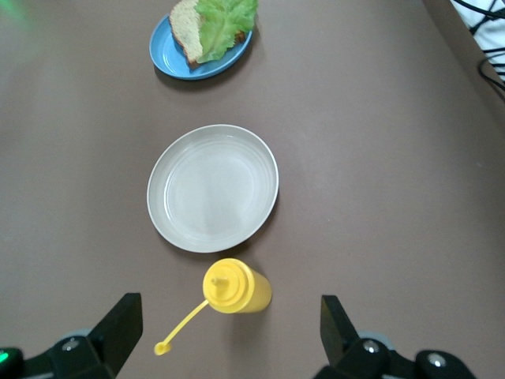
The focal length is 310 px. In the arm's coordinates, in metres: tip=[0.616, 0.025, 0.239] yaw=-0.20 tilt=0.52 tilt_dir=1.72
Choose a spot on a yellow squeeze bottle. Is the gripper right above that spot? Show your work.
Yellow squeeze bottle: at (235, 288)
Where the gripper would land: (282, 305)
Error right in the image ≈ -0.023 m
Error up in the image ≈ 0.013 m
Image right, in the arm's axes = (cos(yaw), sin(yaw)) = (cos(-0.20), sin(-0.20)) = (0.980, -0.199)
Image up, in the arm's axes = (-sin(yaw), cos(yaw)) = (0.199, 0.980)
Move = error right * image right + error up * image up = -0.023 * (0.980, -0.199) + 0.013 * (0.199, 0.980) = (-0.020, 0.017) m
Target = tip + move = (0.616, 0.025) + (-0.020, 0.017) = (0.596, 0.042) m
Distance to move = sqrt((-0.020)^2 + 0.017^2) = 0.026 m
Lined up (within 0.02 m)? 0.026 >= 0.02, so no
